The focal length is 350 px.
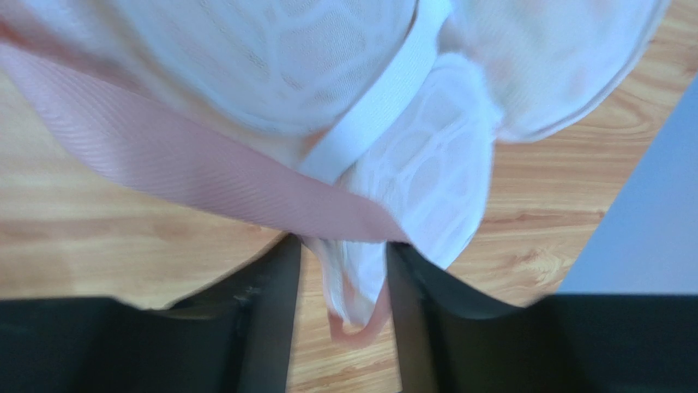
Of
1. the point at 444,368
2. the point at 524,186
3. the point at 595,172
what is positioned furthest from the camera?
the point at 595,172

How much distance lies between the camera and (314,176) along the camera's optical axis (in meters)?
0.22

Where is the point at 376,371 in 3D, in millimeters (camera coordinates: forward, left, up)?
(395, -36, -199)

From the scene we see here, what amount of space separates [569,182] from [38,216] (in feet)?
1.38

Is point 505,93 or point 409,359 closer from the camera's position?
point 409,359

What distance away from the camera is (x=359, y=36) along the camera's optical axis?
190mm

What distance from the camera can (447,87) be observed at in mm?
229

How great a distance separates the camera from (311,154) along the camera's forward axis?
21.7 centimetres

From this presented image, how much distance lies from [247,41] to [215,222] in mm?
109

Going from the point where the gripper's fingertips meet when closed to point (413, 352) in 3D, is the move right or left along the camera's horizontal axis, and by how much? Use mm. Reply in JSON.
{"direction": "right", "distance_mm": 19}

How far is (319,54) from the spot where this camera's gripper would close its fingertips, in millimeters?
101

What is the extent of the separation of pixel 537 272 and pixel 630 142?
0.562 ft

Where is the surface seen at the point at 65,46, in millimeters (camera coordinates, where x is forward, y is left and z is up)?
(147, 118, 63)

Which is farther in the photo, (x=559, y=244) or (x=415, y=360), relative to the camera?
(x=559, y=244)

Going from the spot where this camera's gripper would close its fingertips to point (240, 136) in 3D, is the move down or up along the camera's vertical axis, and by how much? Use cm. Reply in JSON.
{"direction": "up", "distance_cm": 5.0}

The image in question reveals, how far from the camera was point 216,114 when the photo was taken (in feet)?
0.61

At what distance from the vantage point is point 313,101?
20.0 cm

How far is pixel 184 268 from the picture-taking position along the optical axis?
0.747ft

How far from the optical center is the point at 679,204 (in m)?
0.38

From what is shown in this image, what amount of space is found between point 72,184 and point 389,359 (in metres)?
0.34

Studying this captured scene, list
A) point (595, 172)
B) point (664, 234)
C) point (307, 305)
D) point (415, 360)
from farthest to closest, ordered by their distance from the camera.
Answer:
1. point (664, 234)
2. point (595, 172)
3. point (307, 305)
4. point (415, 360)

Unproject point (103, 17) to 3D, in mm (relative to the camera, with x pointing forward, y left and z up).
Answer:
(146, 101, 75)

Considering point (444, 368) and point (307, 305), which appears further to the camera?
point (307, 305)

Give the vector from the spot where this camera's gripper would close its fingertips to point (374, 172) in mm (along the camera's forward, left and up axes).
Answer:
(87, -21, 33)

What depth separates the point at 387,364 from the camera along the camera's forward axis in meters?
0.40

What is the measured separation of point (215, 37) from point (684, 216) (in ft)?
1.59

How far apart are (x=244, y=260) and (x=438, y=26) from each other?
19.4 cm
